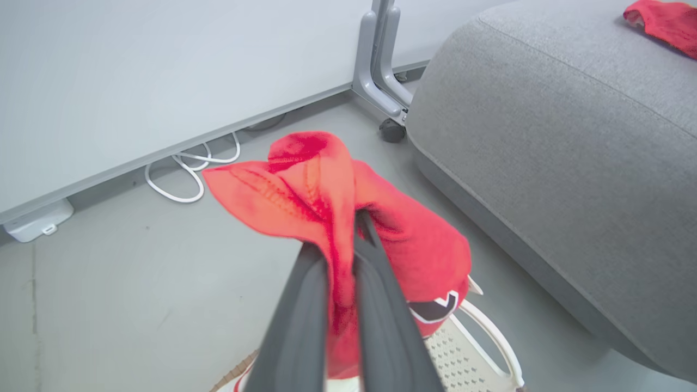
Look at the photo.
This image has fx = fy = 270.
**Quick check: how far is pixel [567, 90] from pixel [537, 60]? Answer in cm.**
About 5 cm

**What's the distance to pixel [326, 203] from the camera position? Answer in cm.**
About 8 cm

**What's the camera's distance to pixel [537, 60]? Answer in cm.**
About 32 cm

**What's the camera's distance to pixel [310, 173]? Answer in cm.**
About 9 cm

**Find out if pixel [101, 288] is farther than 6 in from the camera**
Yes

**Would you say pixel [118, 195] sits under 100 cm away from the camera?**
Yes

